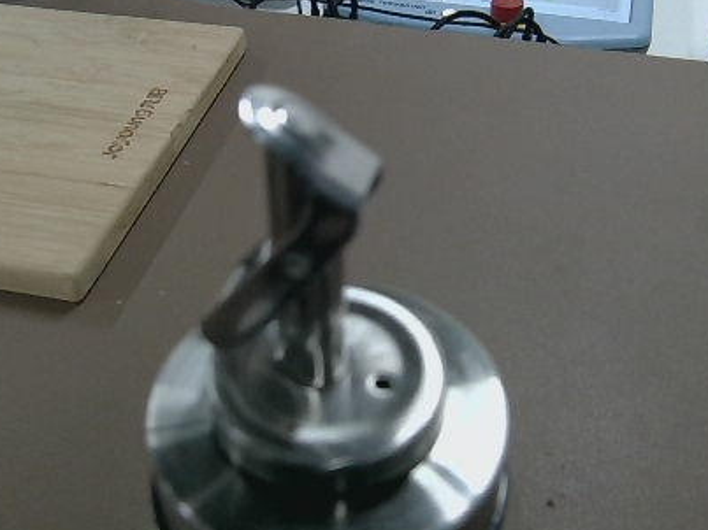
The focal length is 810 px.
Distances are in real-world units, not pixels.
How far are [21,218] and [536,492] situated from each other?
256 millimetres

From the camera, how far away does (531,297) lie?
36.2cm

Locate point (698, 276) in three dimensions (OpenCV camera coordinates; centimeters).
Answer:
(15.7, 0.5, 37.3)

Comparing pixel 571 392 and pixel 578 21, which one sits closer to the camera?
pixel 571 392

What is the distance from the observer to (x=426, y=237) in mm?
391

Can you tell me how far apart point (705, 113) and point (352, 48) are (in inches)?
8.66

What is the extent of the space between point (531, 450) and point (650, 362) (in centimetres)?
7.0

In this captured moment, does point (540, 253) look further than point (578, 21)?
No

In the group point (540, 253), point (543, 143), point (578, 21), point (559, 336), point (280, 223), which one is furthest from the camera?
point (578, 21)

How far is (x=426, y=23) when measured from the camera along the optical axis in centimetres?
69.7

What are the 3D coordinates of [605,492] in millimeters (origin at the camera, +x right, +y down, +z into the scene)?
(88, 80, 292)

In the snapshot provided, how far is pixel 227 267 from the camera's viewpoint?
37.5 centimetres

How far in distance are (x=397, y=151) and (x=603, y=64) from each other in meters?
0.17

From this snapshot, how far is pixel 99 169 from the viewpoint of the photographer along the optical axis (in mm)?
403

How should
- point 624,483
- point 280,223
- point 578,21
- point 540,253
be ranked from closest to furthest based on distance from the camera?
point 280,223
point 624,483
point 540,253
point 578,21

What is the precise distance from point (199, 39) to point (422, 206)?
0.644ft

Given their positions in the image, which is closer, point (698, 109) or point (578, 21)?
point (698, 109)

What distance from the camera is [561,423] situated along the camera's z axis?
0.31 meters

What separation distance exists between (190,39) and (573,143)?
24.2 cm

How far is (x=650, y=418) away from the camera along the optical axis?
31.5 centimetres

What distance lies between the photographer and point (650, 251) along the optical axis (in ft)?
1.26

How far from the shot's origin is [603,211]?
406 millimetres

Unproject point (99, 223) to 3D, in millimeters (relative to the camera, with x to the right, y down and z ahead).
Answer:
(-117, -19, 372)
